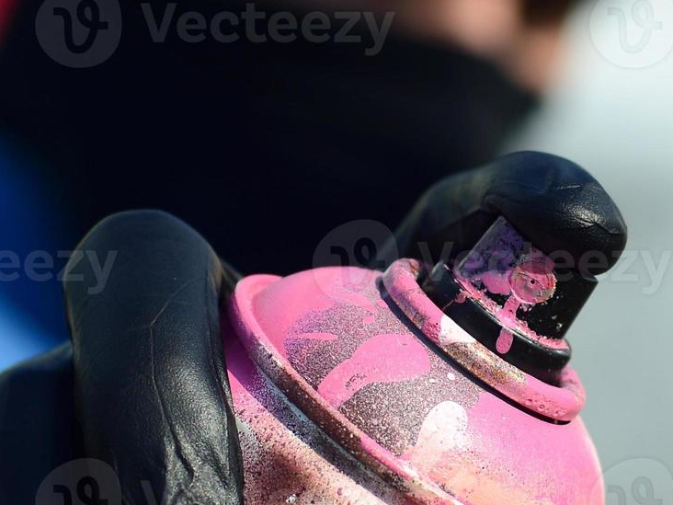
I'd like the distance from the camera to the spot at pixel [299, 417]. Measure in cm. I'd say 19.5 cm.
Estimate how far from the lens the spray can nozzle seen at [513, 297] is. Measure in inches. The camera is 8.0 in from the spray can nozzle seen at [513, 297].
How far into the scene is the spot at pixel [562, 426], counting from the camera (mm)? The depth is 205 mm.
